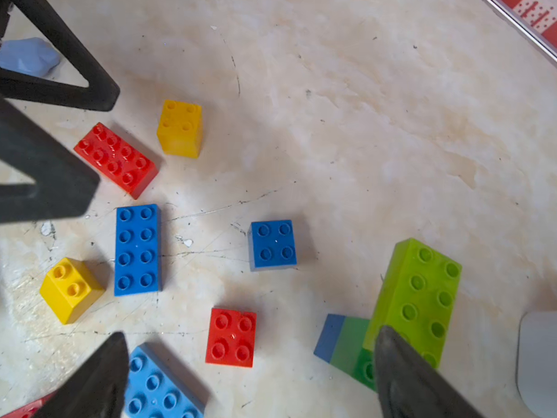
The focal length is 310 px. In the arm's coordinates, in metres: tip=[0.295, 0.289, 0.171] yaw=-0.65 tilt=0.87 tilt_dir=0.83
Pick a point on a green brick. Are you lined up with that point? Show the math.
Green brick: pixel (422, 278)
Going straight down, the gripper lands at: (227, 334)
Offset right in the picture ≈ 0.104 m
Offset up in the picture ≈ 0.029 m
Picture right, in the arm's axes = (cos(yaw), sin(yaw)) = (cos(-0.65), sin(-0.65)) = (0.796, -0.605)
Picture up, in the arm's axes = (-sin(yaw), cos(yaw)) = (0.605, 0.796)
Move = offset right * picture right + offset up * picture up = 0.104 * (0.796, -0.605) + 0.029 * (0.605, 0.796) = (0.100, -0.040) m
New position = tip + move = (0.295, 0.289) + (0.100, -0.040) = (0.395, 0.249) m
Distance to move = sqrt(0.100^2 + (-0.040)^2) = 0.108 m
Lined up (within 0.02 m)? 0.108 >= 0.02, so no
